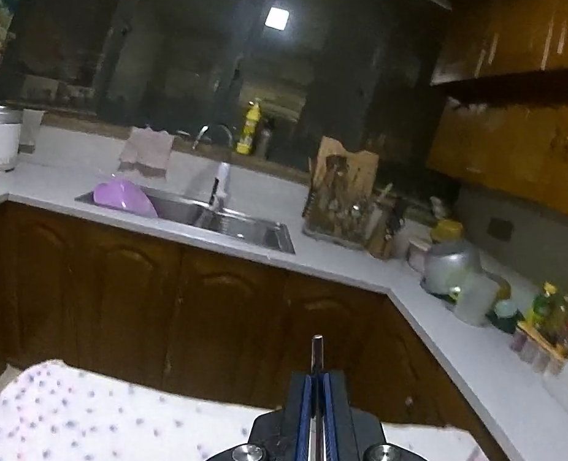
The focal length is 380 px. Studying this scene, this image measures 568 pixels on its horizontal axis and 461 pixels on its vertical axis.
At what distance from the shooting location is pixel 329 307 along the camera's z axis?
51.07 inches

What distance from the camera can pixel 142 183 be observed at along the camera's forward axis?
1674mm

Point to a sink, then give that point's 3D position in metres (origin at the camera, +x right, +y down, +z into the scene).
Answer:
[221, 217], at (-0.258, -0.055, 1.547)

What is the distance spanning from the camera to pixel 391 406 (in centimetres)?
102.3

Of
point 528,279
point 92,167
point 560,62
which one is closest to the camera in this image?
point 560,62

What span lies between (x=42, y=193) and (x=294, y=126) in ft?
3.894

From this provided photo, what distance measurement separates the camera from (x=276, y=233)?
1545 mm

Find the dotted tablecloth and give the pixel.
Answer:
[73,447]

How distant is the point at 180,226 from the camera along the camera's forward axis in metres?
1.257

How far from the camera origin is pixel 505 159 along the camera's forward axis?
1211 millimetres

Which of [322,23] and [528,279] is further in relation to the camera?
[322,23]

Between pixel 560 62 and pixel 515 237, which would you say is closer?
pixel 560 62

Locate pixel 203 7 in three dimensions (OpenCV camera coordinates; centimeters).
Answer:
(-42.8, -116.7, 168.3)

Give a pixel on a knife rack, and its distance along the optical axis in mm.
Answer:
[343, 203], 1598 mm

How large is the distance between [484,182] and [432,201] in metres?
0.582

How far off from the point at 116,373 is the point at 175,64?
57.34 inches

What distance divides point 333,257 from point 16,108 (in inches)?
72.50

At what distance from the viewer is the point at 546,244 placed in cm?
122.6

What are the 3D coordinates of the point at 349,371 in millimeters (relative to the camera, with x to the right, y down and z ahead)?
(249, 537, 1366)

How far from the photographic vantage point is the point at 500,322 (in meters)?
1.168
